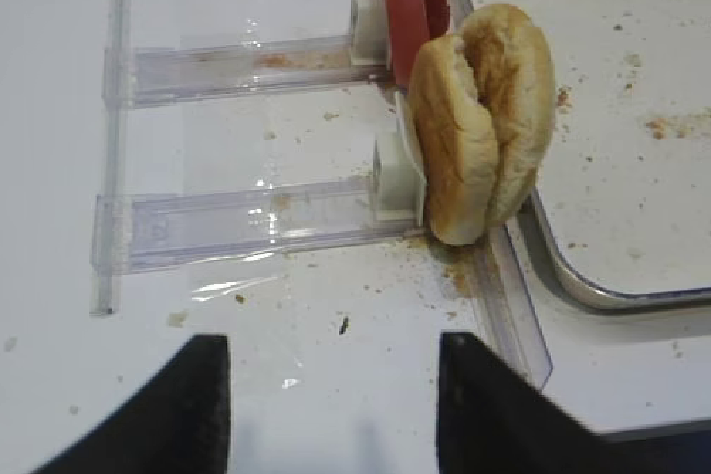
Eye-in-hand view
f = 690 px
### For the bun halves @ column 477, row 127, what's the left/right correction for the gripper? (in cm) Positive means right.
+5.5

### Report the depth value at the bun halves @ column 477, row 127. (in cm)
25.7

